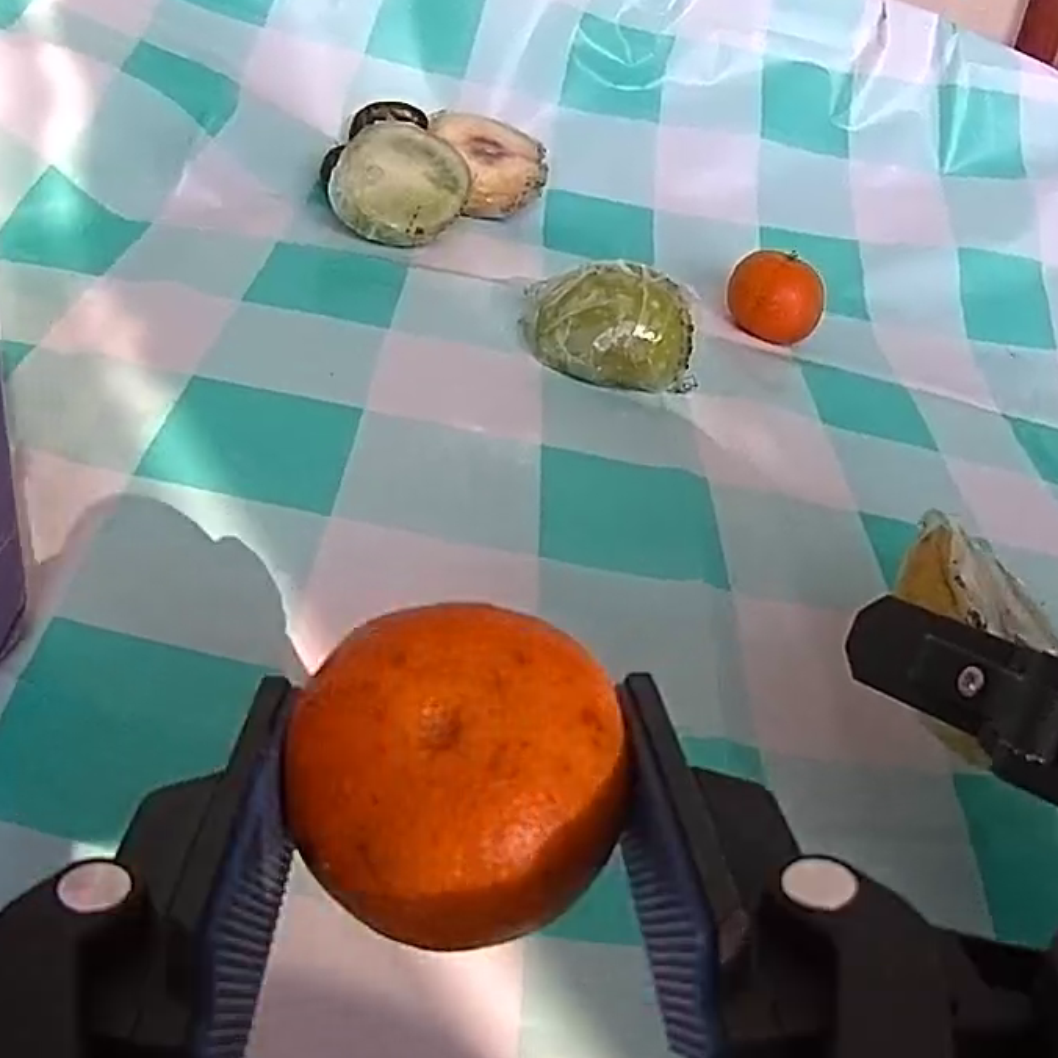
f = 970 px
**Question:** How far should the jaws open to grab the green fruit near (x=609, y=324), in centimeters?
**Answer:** 6.3 centimeters

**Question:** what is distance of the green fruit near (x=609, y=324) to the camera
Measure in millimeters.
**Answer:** 340 millimeters

